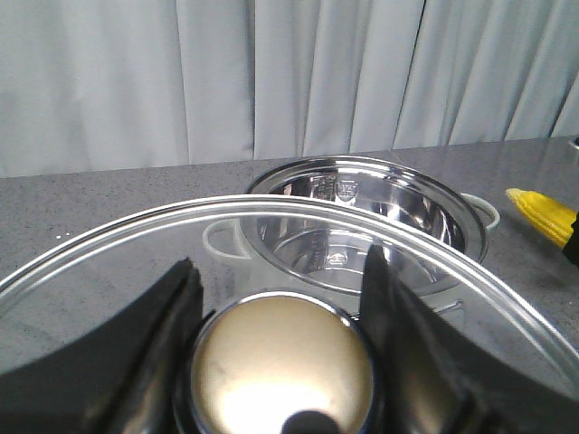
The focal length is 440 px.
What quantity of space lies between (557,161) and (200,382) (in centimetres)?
96.1

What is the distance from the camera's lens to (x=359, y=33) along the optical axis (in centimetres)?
75.2

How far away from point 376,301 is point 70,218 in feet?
2.03

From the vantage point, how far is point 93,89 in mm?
681

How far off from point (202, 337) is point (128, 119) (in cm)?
68.5

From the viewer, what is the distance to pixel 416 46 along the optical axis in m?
0.78

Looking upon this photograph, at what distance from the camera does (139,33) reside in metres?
0.65

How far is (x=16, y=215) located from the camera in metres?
0.63

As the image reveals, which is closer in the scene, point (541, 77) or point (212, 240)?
point (212, 240)

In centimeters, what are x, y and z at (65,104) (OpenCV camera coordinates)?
(-34.1, -14.1, 68.0)

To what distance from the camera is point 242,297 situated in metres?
0.11

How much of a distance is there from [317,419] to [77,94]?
706mm

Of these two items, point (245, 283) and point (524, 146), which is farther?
point (524, 146)

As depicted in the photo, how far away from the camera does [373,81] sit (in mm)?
795

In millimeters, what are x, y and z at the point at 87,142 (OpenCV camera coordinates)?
(-328, -88, 722)

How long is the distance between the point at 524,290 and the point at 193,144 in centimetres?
54.4

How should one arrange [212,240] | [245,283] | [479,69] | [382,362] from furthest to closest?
[479,69] → [245,283] → [212,240] → [382,362]

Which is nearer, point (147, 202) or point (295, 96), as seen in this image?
point (147, 202)

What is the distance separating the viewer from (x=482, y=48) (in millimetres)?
812

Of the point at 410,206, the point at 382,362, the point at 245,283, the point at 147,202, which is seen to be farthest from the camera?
the point at 147,202

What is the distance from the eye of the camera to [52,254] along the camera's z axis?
0.19m

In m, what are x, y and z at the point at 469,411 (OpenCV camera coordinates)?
(0.027, 0.032, 0.067)

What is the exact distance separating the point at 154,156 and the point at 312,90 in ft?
0.97
